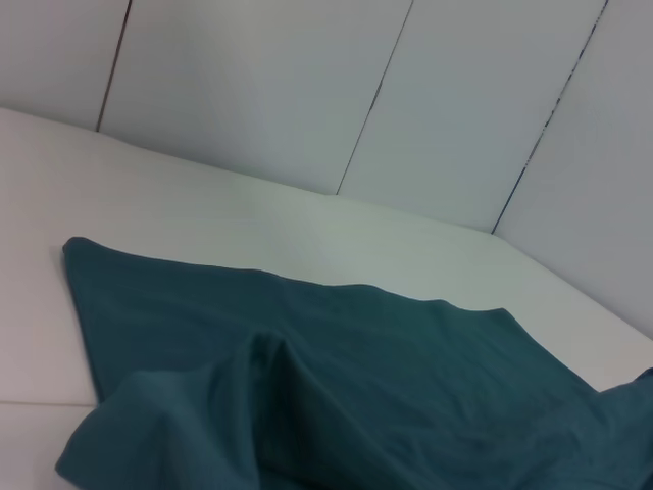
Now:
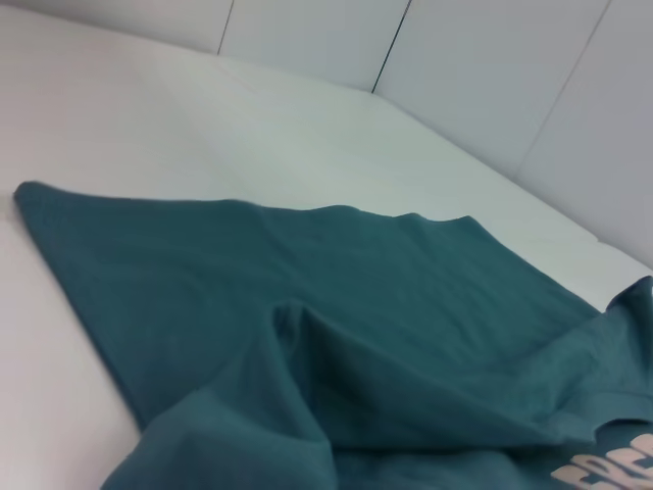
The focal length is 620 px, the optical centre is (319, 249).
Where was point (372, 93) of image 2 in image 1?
[491, 234]
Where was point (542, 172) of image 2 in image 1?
out of view
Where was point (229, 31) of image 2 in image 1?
[347, 175]
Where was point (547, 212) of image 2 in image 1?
out of view
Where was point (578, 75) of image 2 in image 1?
out of view
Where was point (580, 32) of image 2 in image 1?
out of view
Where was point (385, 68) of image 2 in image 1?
[504, 212]
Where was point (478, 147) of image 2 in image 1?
[614, 305]
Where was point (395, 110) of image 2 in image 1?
[516, 257]
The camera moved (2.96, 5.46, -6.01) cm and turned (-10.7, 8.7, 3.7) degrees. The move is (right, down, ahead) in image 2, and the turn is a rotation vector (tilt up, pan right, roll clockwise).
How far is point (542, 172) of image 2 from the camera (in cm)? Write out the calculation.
Same point in image 1: out of view, so can't triangulate
Depth: about 106.7 cm
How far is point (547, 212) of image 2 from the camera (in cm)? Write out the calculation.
Same point in image 1: out of view, so can't triangulate
Depth: about 99.0 cm
